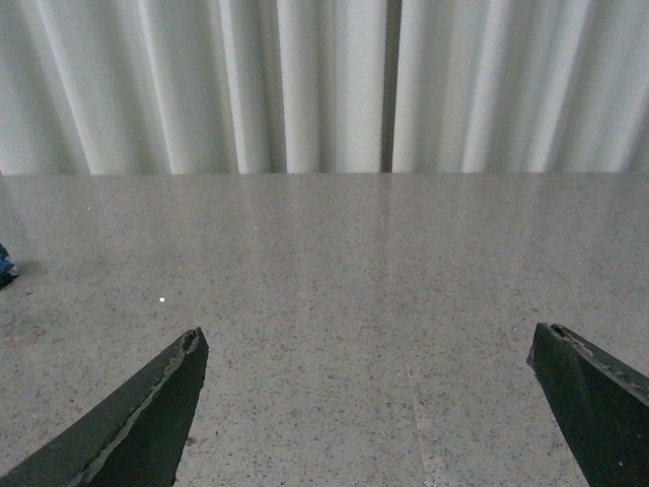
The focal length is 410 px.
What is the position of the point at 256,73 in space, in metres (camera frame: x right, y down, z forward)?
(-0.108, -0.274, 0.630)

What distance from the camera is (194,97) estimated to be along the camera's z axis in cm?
65.5

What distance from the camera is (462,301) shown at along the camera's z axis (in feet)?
1.220

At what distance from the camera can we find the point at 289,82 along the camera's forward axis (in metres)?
0.625

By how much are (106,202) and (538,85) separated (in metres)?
0.676

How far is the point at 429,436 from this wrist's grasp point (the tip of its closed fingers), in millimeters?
190

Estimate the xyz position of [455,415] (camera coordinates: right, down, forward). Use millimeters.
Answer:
(87, 111, 267)

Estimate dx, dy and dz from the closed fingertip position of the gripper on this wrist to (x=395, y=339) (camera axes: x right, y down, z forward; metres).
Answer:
(0.050, 0.052, 0.230)

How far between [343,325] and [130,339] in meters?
0.178

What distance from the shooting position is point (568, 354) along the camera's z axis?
0.086 meters

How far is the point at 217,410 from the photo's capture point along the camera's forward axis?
0.273 meters

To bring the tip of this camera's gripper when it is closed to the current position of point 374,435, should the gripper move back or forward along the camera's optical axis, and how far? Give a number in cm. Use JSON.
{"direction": "forward", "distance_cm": 15.4}

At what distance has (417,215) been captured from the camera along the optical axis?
20.80 inches

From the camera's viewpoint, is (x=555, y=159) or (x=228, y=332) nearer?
(x=228, y=332)

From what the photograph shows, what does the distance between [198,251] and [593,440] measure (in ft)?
1.402

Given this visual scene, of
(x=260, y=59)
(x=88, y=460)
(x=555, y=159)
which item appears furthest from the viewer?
(x=555, y=159)

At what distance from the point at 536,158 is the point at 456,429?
558 mm

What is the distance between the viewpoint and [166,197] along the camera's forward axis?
0.593m

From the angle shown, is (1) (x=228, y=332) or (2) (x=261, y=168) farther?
(2) (x=261, y=168)

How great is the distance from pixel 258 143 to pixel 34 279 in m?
0.390

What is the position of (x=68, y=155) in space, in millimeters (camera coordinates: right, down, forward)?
(-465, -168, 725)

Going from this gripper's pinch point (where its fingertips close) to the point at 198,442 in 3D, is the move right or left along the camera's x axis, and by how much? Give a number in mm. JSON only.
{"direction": "left", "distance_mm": 88}

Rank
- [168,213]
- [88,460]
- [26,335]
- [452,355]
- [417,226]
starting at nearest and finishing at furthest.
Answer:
[88,460]
[452,355]
[26,335]
[417,226]
[168,213]

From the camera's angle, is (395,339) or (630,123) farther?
(630,123)

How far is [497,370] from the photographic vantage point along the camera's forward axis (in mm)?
299

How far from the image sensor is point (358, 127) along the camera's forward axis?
65.8 centimetres

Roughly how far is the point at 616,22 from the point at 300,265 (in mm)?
577
